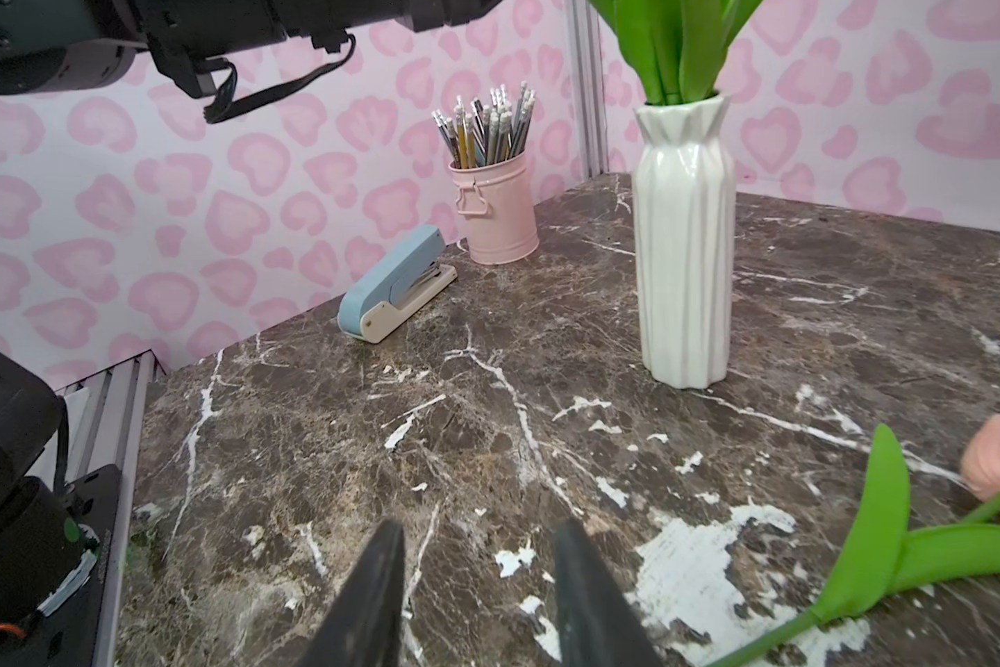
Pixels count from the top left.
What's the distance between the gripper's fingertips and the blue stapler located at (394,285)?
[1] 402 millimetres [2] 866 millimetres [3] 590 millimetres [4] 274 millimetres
[1] 402 millimetres
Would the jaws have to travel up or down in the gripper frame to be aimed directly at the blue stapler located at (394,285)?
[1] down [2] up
[1] down
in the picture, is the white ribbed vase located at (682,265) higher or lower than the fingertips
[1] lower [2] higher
[2] higher
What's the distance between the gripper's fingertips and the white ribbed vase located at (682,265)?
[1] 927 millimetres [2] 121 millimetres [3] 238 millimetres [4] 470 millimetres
[3] 238 millimetres
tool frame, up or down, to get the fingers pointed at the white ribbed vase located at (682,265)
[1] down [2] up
[1] down
